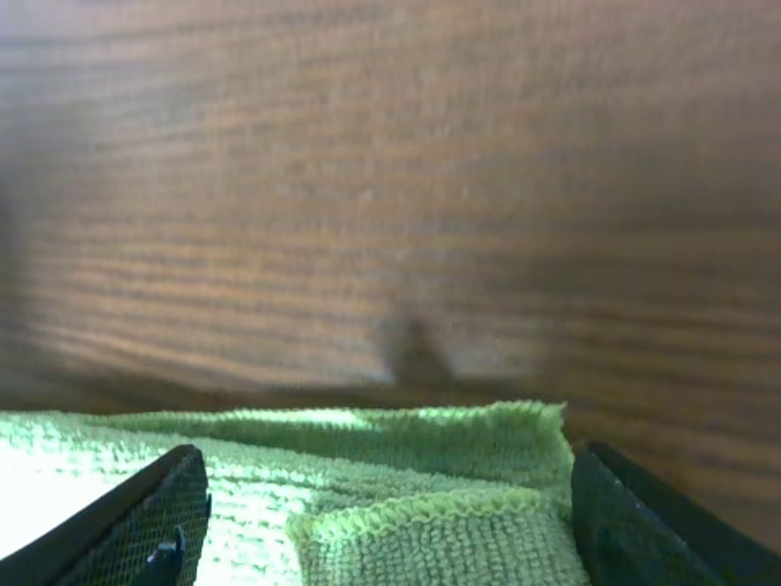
Is 3cm more than the distance from the fingertips to the lime-green cloth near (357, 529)? (Y/N) Answer: Y
